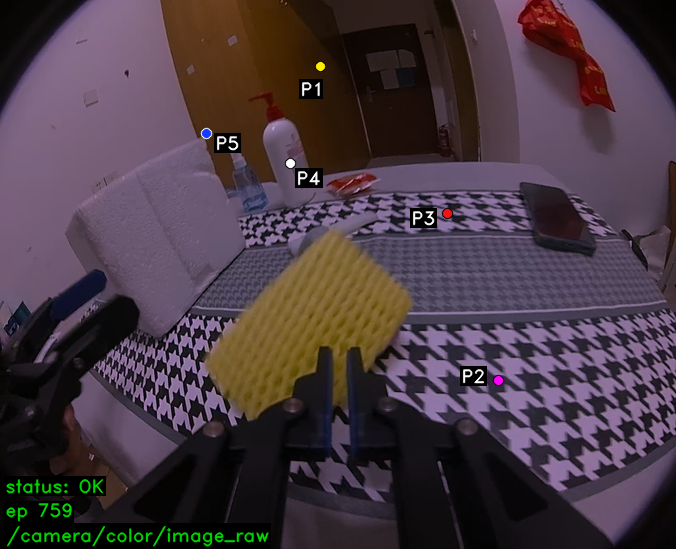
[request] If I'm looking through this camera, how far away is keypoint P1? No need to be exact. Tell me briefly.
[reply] The z-distance from the camera to keypoint P1 is 180 centimeters.
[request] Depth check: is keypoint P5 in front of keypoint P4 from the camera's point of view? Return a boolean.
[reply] false
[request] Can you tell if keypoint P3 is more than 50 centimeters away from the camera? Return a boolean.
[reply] false
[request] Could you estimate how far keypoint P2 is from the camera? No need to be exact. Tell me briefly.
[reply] Keypoint P2 has a depth from the camera of 12 centimeters.
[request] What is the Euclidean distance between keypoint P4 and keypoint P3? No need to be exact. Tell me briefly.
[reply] From keypoint P4 to keypoint P3 it is 24 centimeters.
